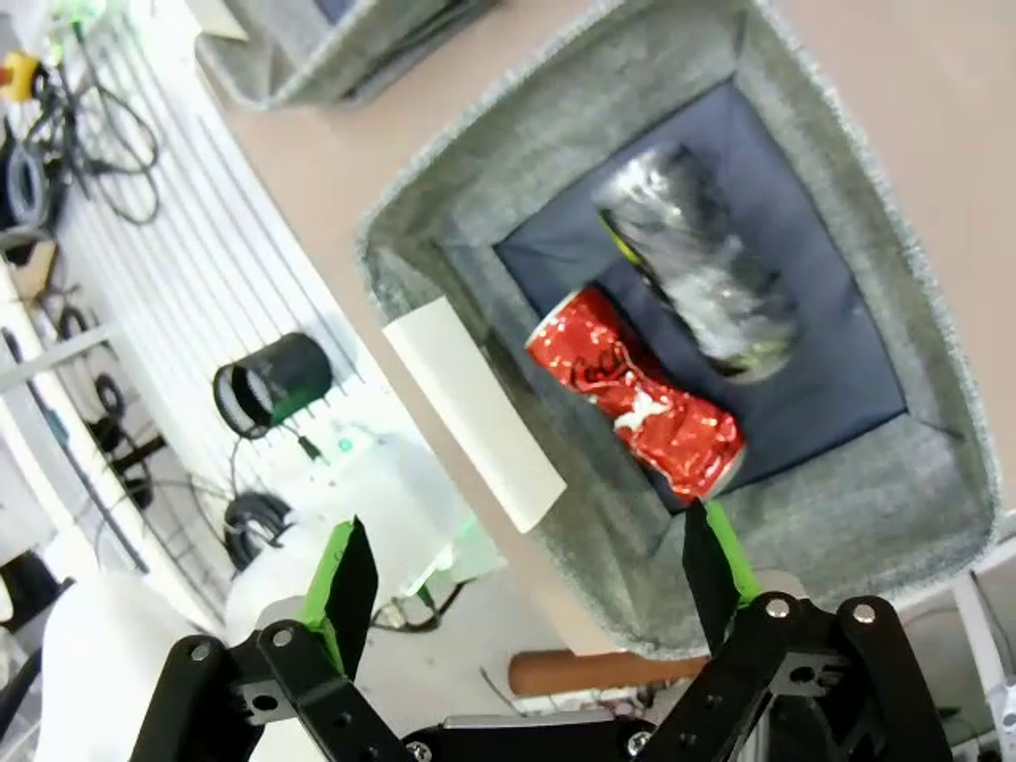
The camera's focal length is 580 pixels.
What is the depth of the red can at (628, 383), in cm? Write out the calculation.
Real size ~ 12.9 cm
Edge pixels: (553, 312), (729, 479)
Apparent size = sqrt((729 - 553)**2 + (479 - 312)**2) = 243 px
Depth = focal length * real size / apparent size = 580 * 12.9 / 243 = 30.8 cm
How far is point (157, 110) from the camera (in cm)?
43.4
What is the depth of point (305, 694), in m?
0.077
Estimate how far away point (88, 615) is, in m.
0.236
